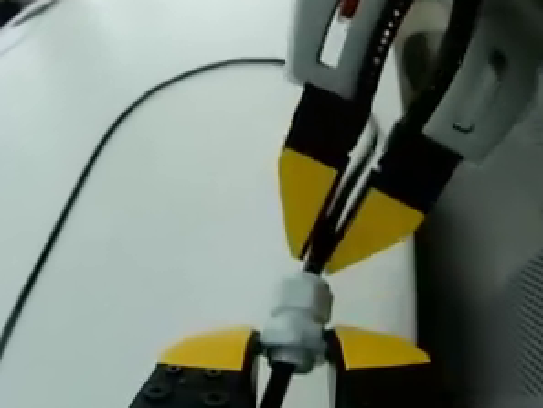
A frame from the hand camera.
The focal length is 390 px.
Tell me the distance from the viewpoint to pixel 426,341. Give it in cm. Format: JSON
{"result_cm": 21.9}
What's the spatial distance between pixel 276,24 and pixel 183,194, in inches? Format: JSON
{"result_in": 12.2}
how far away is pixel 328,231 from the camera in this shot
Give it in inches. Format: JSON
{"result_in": 5.5}
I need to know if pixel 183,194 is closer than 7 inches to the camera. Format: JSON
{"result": false}
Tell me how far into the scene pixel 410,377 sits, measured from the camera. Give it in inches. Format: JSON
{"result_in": 3.1}
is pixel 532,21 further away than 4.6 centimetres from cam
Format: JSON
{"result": true}
